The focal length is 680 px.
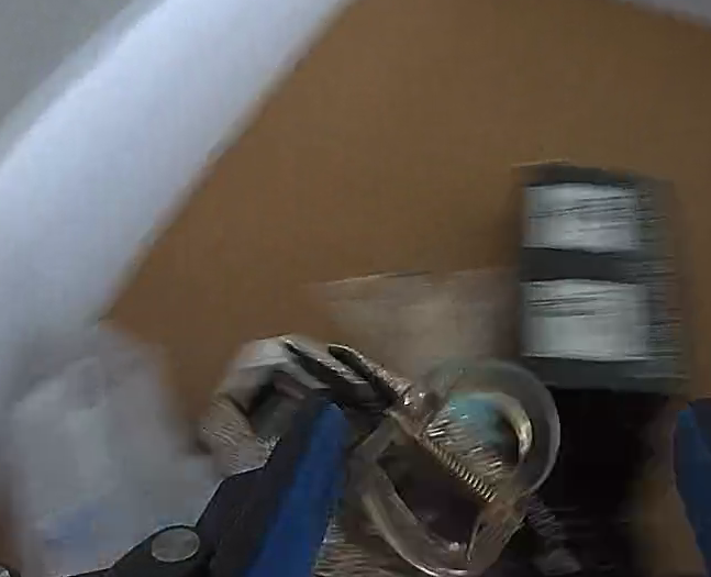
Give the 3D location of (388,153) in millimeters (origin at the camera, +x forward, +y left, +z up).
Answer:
(321, -15, 65)

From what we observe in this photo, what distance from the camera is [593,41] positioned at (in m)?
0.372

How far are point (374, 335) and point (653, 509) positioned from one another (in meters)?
0.122

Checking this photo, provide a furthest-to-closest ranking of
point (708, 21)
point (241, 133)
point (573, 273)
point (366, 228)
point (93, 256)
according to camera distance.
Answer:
1. point (708, 21)
2. point (241, 133)
3. point (366, 228)
4. point (93, 256)
5. point (573, 273)

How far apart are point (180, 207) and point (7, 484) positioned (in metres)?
0.146

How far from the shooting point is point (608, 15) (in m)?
0.388

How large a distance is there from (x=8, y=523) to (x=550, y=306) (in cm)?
21.7

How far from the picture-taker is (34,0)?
1.565 meters

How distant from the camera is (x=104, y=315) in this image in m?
0.276

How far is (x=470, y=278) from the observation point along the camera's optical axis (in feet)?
0.893

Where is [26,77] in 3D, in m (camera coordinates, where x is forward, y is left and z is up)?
(1.393, 0.788, 0.460)

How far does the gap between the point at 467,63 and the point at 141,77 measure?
192mm

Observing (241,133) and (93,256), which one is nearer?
(93,256)

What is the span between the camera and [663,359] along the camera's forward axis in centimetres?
19.8

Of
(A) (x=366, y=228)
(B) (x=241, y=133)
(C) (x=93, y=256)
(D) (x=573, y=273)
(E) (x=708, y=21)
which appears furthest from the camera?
(E) (x=708, y=21)

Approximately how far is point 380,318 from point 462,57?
178 mm

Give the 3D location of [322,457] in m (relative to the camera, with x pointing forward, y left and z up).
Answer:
(0.106, 0.006, -0.027)

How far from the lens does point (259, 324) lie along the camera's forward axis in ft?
0.886

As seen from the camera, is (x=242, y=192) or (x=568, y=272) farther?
(x=242, y=192)

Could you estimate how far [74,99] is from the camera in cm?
21.4

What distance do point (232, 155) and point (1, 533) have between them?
20.2 centimetres

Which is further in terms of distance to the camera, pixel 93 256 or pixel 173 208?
pixel 173 208

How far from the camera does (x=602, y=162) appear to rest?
31.4cm
